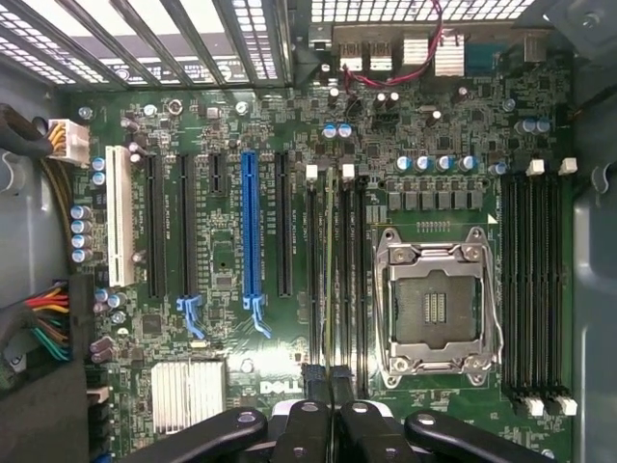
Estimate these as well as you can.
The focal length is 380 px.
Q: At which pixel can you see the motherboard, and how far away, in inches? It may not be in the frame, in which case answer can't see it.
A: (x=222, y=290), 9.6 inches
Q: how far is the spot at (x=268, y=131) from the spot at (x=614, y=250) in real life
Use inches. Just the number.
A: 8.6
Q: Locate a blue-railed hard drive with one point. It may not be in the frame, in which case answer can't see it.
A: can't see it
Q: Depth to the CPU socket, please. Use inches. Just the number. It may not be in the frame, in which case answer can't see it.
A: 9.5
